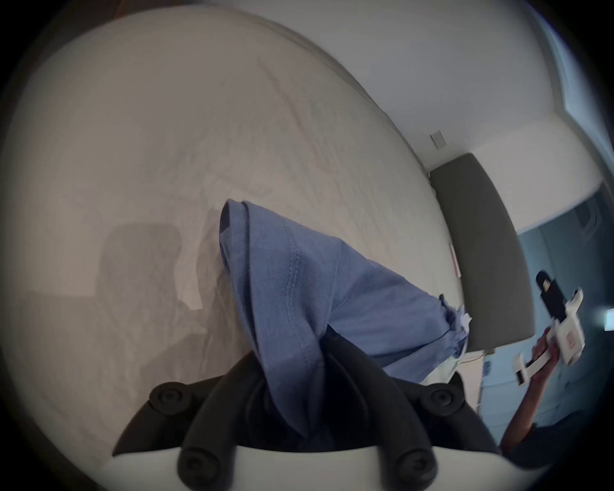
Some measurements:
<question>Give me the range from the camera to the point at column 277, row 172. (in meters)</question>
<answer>Roughly 0.16 m.</answer>
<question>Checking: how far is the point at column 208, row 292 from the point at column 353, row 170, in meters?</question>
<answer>Roughly 0.26 m.</answer>
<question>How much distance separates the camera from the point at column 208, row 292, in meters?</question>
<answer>Roughly 0.09 m.</answer>
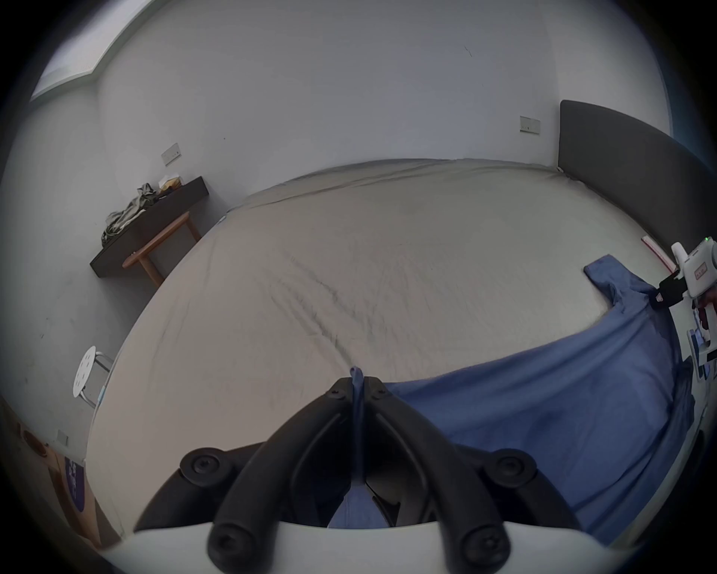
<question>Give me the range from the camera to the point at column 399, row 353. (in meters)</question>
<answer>Roughly 0.25 m.</answer>
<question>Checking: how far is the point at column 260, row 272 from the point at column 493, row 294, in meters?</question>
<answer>Roughly 0.45 m.</answer>
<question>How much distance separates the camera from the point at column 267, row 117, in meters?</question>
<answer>Roughly 0.79 m.</answer>
